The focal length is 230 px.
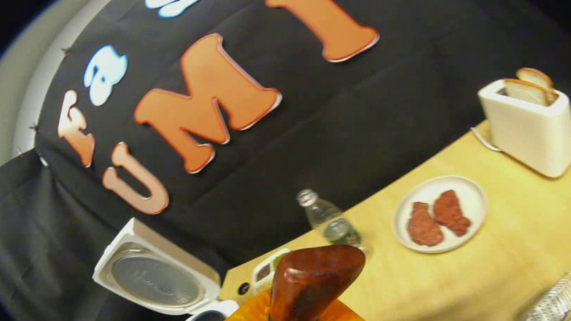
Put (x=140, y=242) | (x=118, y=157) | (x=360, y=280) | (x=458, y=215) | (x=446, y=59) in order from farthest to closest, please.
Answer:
(x=118, y=157), (x=446, y=59), (x=360, y=280), (x=458, y=215), (x=140, y=242)

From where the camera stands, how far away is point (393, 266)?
1.097 feet

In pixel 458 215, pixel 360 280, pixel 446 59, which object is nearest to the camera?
pixel 458 215

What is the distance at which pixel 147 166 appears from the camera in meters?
0.602

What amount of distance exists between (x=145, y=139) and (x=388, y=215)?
27.58 inches

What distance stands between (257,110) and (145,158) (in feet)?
1.263

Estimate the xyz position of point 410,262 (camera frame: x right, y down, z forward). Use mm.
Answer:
(225, 199, 314)

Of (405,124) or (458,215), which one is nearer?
(458,215)

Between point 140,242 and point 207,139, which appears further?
point 207,139

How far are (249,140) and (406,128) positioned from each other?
40.7 cm

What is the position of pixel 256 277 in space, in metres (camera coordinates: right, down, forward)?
(-0.093, 0.405, 0.599)

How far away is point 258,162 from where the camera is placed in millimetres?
589

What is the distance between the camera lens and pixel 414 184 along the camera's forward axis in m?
0.492

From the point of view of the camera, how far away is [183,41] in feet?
1.553

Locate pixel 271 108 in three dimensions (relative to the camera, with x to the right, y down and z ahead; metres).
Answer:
(-0.034, -0.146, 0.532)

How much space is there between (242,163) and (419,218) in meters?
0.456

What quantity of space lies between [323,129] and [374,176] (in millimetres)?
202

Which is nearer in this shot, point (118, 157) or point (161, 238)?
point (161, 238)

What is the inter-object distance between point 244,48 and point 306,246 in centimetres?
61.6

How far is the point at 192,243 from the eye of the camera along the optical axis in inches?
27.61

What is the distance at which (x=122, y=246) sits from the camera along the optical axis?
0.255m

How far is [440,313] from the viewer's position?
7.25 inches

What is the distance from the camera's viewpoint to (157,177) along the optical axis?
615mm
